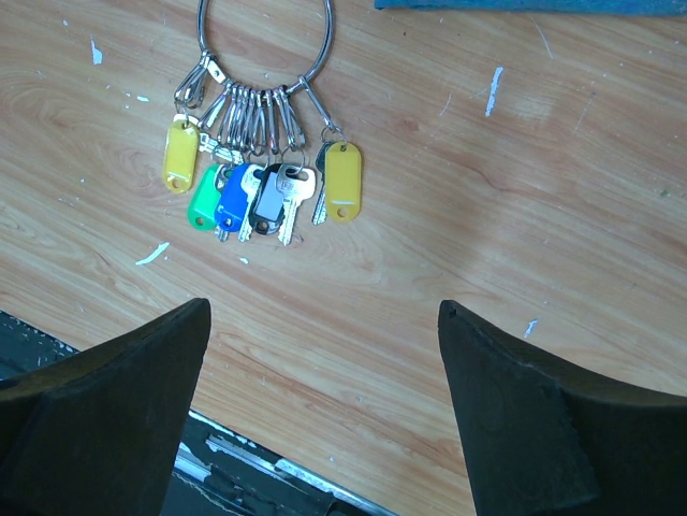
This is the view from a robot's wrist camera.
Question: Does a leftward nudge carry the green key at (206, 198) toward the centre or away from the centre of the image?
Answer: away from the centre

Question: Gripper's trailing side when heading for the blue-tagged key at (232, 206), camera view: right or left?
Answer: right

